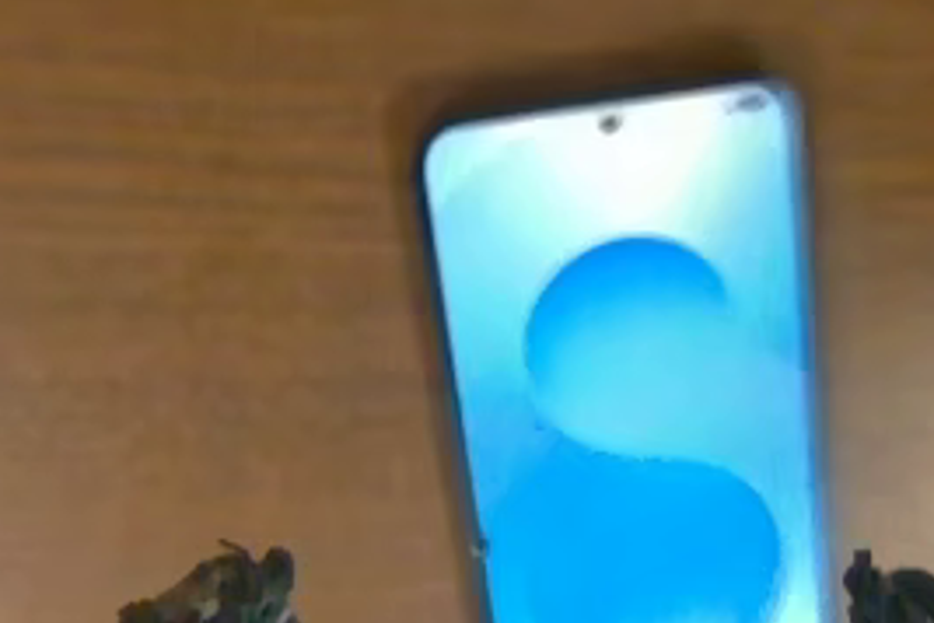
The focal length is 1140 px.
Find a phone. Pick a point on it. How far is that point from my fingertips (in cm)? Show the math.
Where the fingertips would meet: pixel (581, 621), depth: about 9.5 cm
Phone: pixel (617, 204), depth: about 21.0 cm
Forward = object depth - fingertip depth = 21.0 - 9.5 = 11.5 cm
Right of the fingertips: about 0.5 cm
Down from the fingertips: about -3.6 cm
Total distance = sqrt(forward^2 + right^2 + down^2) = sqrt(11.5^2 + 0.5^2 + (-3.6)^2) = 12.1 cm
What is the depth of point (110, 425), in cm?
21.2
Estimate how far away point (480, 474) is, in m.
0.221
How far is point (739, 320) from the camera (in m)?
0.221
